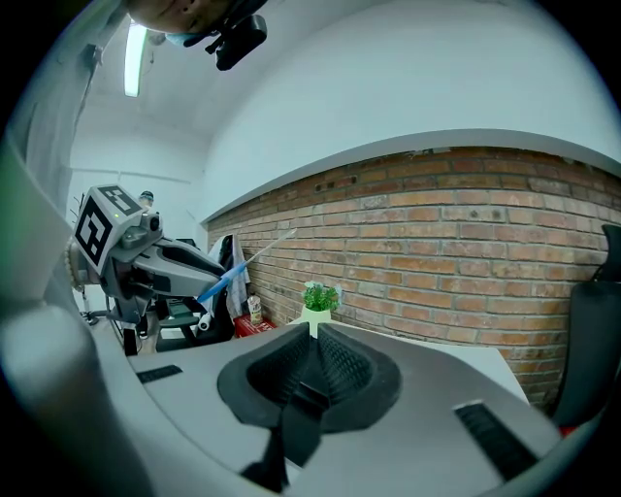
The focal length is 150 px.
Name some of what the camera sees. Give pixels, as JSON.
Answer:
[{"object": "blue screwdriver", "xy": [241, 264]}]

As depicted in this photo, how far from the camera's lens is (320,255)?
2.388ft

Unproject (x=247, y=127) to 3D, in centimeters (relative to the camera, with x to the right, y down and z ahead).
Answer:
(-59.5, -110.7, 104.6)

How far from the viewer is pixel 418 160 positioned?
44.3cm

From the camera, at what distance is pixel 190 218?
2.047 m

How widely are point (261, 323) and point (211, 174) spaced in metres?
2.124

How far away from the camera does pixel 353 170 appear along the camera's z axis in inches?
24.34

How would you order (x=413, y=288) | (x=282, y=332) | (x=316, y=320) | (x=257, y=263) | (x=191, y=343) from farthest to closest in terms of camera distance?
(x=257, y=263) → (x=191, y=343) → (x=316, y=320) → (x=413, y=288) → (x=282, y=332)

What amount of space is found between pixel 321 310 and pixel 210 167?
256.1 centimetres

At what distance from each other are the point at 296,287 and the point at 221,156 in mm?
1832

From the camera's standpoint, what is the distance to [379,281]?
54.5 centimetres

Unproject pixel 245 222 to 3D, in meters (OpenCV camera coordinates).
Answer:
(-0.608, -0.236, 1.247)

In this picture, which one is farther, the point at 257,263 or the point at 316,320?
the point at 257,263

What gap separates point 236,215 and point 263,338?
157.0 centimetres

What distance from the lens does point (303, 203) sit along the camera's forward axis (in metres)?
0.810

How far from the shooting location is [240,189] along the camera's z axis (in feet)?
3.389

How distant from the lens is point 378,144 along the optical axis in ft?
1.392
